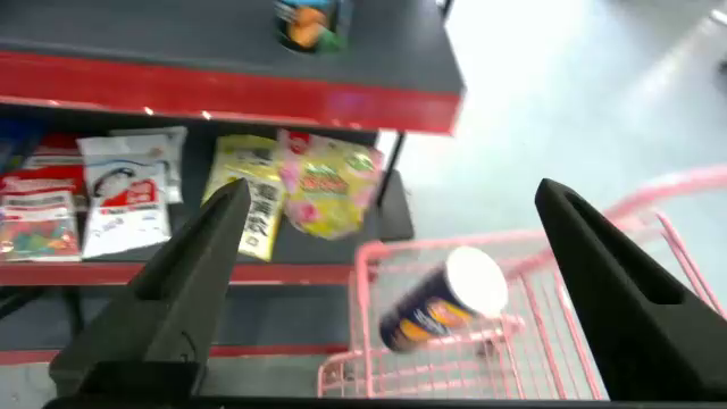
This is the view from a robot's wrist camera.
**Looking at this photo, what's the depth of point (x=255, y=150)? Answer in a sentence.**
From where the picture was taken, point (x=255, y=150) is about 76.2 cm away.

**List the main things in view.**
Shelves, snack packets, a canister, a pink wire basket, gripper fingers

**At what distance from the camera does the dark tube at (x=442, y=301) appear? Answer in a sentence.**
The range from the camera to the dark tube at (x=442, y=301) is 39.0 cm.

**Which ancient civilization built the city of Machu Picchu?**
Machu Picchu was built by the Inca in the 15th century.

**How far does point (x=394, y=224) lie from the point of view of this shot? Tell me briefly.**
The picture puts point (x=394, y=224) at a depth of 129.8 cm.

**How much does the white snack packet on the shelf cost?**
The photo doesn't show a price for it, so I can't tell.

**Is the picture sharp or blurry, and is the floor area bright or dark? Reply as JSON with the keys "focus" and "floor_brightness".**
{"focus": "blurry", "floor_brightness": "bright"}

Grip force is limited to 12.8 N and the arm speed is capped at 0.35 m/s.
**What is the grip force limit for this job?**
The grip force limit is 12.8 N.

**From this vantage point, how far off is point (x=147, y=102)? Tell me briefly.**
Point (x=147, y=102) is at a depth of 31.9 cm.

